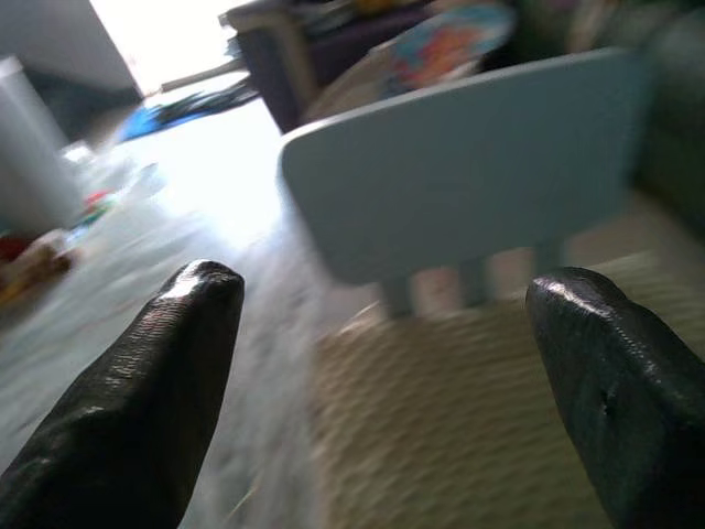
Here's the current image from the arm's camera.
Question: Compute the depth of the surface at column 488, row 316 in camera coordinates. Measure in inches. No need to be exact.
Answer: roughly 20 in

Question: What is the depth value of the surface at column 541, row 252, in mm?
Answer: roughly 537 mm

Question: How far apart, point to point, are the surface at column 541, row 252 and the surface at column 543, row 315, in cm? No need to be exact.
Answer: roughly 48 cm

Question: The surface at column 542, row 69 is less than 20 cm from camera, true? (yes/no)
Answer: no

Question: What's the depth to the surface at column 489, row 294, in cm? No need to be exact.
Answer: roughly 55 cm

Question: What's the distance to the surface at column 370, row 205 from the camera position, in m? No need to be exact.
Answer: roughly 0.48 m

